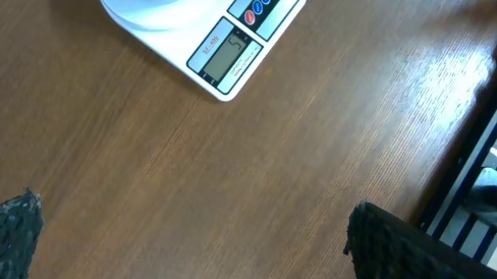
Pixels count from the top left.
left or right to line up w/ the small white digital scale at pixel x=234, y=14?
right
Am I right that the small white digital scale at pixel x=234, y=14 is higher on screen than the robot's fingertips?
yes
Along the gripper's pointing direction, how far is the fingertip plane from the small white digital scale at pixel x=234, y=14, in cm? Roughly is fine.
29
